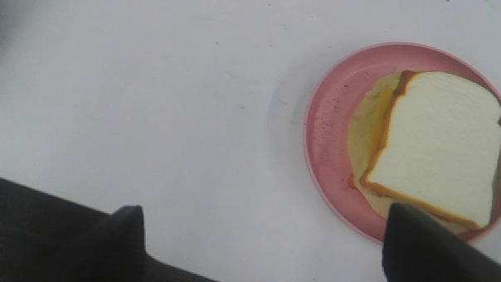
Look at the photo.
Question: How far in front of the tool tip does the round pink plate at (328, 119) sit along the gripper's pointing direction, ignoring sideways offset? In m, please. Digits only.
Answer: 0.298

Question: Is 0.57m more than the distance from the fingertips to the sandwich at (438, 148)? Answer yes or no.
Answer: Yes.

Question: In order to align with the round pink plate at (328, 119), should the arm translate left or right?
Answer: right

